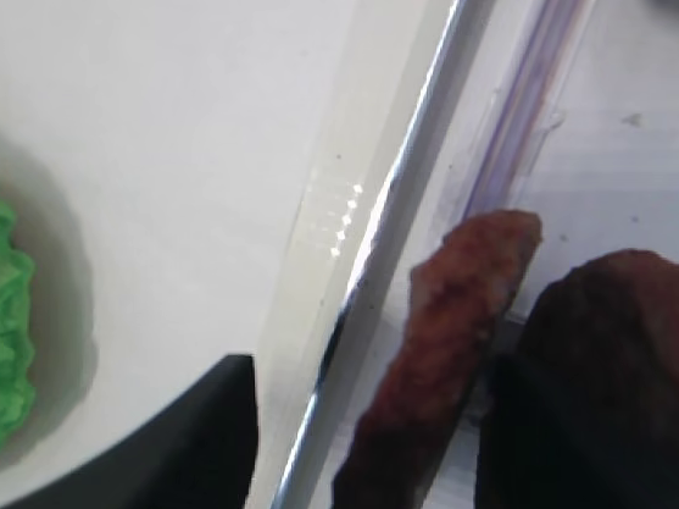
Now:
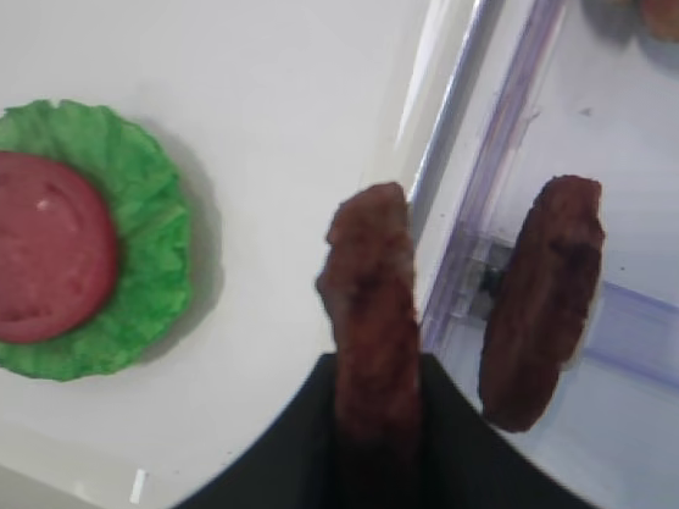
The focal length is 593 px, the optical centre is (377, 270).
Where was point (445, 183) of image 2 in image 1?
[421, 224]
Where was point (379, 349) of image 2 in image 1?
moved
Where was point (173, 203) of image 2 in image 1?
[3, 260]
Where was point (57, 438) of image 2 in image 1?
out of view
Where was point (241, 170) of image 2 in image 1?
[118, 201]
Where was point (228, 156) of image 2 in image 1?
[98, 180]
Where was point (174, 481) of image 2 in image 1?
out of view
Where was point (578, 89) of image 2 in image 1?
[622, 86]
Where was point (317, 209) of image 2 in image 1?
[232, 259]
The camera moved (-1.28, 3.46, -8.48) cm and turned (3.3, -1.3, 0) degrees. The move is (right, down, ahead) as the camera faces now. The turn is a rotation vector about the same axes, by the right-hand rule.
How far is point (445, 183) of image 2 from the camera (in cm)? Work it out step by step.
Match in image 1: (421, 224)
Lens distortion: small
Corrected for the turn = (421, 224) rotated by (-3.3, 1.3, 0) degrees = (434, 258)
Parallax in y = 258 - 183 = 75 px
Pixels from centre = 258 - 270 = -12 px
Depth = (focal length * move down - pixels from centre * move ahead) / parallax = (593 * 3.46 - (-12) * (-8.48)) / 75 = (2051.78 - 101.76) / 75 = 1950.02 / 75 = 26.0 cm
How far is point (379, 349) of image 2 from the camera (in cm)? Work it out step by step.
Match in image 1: it moved, so can't triangulate
Depth ~ 8.7 cm
